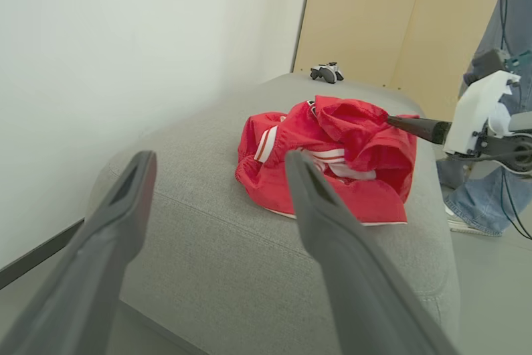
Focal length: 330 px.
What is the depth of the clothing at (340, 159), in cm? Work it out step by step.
True span ≈ 25.5 cm
Opposite edges: (238, 149), (413, 167)
Apparent span = √((413 − 238)² + (167 − 149)²) = 176 px
Depth = focal length × true span ÷ apparent span = 330 × 25.5 ÷ 176 = 47.8 cm
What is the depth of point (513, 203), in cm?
101.2
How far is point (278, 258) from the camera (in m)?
0.433
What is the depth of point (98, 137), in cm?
87.5
